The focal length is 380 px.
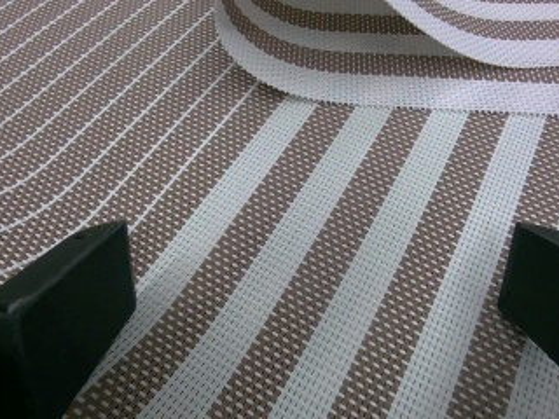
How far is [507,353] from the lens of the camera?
0.082 meters

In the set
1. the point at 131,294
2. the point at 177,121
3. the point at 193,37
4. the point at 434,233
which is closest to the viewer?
the point at 131,294

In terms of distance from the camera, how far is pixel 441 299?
99mm

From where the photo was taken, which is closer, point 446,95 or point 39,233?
point 39,233

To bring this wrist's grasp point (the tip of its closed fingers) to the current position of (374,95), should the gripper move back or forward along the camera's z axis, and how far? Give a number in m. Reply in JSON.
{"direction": "forward", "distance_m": 0.020}

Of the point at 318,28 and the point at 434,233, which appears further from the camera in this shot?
the point at 318,28

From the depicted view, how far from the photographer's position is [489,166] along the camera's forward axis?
4.65 inches

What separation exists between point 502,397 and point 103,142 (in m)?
0.132

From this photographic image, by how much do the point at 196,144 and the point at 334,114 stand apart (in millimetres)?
48

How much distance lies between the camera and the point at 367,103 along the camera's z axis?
13.2 cm

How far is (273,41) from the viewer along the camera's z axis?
14.7cm

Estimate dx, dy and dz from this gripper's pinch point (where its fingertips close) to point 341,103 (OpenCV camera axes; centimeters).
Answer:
(1.1, -4.4, 1.8)

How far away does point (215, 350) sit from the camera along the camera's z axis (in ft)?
0.300

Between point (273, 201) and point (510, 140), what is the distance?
0.081 meters

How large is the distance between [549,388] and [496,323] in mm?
15

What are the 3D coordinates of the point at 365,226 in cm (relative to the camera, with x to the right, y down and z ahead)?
(2.5, 0.5, 10.9)

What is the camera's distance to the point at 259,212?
11.3 cm

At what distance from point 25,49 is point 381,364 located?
0.171m

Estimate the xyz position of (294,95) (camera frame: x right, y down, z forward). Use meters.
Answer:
(0.005, -0.041, 0.134)

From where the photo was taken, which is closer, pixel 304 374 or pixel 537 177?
pixel 304 374

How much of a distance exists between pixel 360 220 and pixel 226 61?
8.1 cm

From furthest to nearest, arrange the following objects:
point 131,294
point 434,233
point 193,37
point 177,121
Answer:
1. point 193,37
2. point 177,121
3. point 434,233
4. point 131,294

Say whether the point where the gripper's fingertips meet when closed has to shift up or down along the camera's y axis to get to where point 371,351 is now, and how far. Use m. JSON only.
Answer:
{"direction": "down", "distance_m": 0.027}

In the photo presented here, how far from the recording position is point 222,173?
0.120 m

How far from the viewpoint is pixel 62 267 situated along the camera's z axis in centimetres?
6.4

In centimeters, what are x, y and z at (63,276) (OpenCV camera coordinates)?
(-3.6, 1.1, 6.3)

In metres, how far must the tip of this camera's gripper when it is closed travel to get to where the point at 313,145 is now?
0.030
